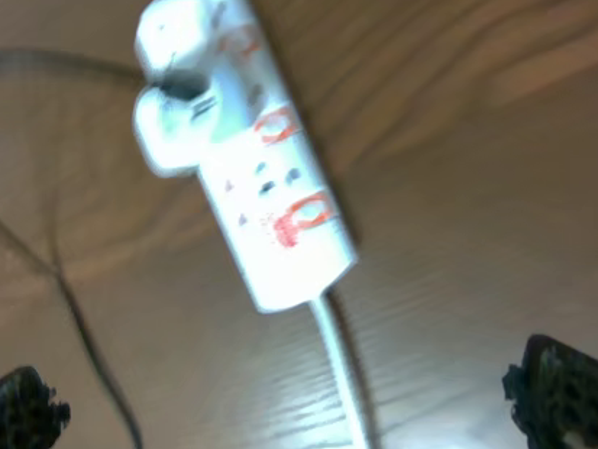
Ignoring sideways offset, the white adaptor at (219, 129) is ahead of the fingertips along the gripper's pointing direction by 7 inches.
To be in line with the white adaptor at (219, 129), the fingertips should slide 1 inch left.
